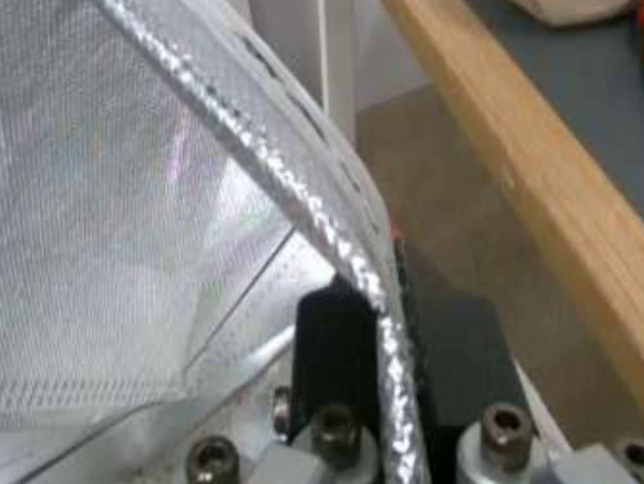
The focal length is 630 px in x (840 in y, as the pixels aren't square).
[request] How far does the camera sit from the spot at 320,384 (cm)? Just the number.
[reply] 10.3
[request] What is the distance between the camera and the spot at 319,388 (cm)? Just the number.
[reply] 10.2
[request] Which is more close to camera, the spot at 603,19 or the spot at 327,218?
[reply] spot at 327,218
